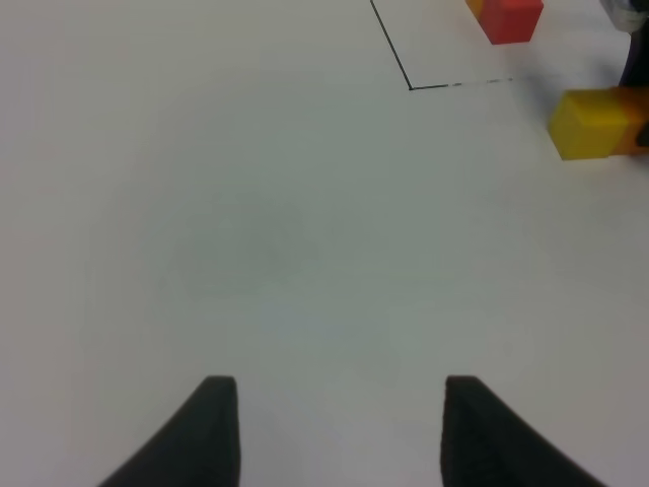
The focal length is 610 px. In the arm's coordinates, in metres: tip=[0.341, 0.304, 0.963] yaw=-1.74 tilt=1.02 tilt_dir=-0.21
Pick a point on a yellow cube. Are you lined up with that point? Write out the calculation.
Yellow cube: pixel (589, 122)
Spot straight below the gripper: below the image
Gap right in the image ≈ 0.211 m
Gap up in the image ≈ 0.304 m
Image right, in the arm's axes = (cos(yaw), sin(yaw)) = (cos(-1.74), sin(-1.74)) = (-0.168, -0.986)
Image up, in the arm's axes = (-sin(yaw), cos(yaw)) = (0.986, -0.168)
Move = gap right · image right + gap up · image up = 0.211 · (-0.168, -0.986) + 0.304 · (0.986, -0.168) = (0.264, -0.259) m
New position = tip + move = (0.341, 0.304) + (0.264, -0.259) = (0.605, 0.045) m
Distance to move = √(0.264² + (-0.259)²) = 0.370 m
Lined up (within 0.02 m)? 0.370 ≥ 0.02, so no
